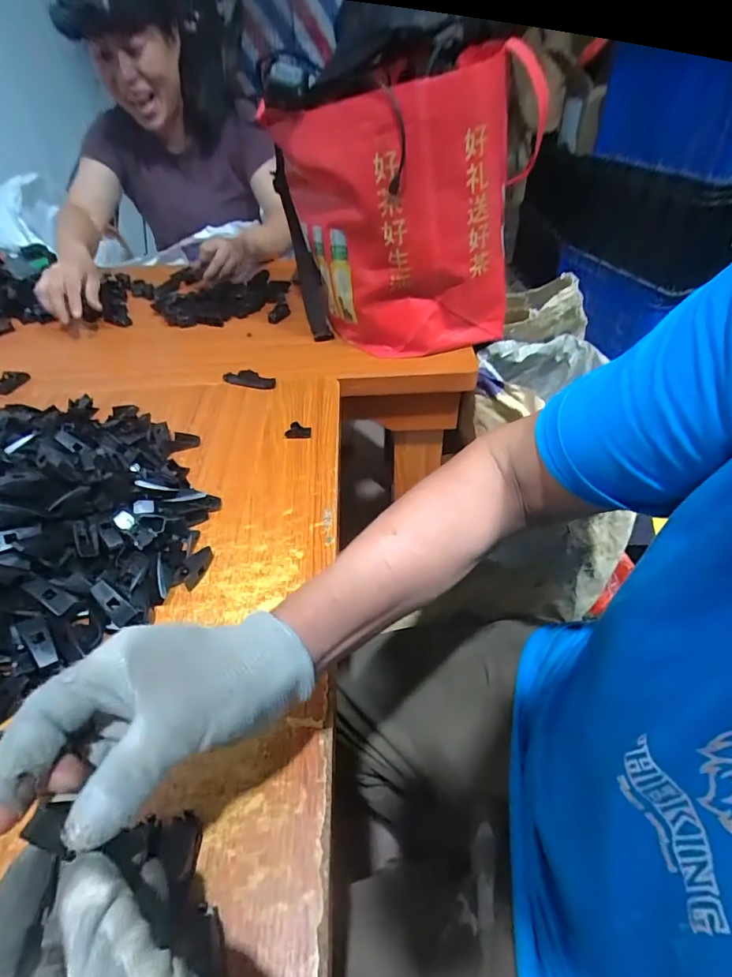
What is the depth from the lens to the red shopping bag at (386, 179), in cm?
63.3
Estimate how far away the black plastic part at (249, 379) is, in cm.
64.4
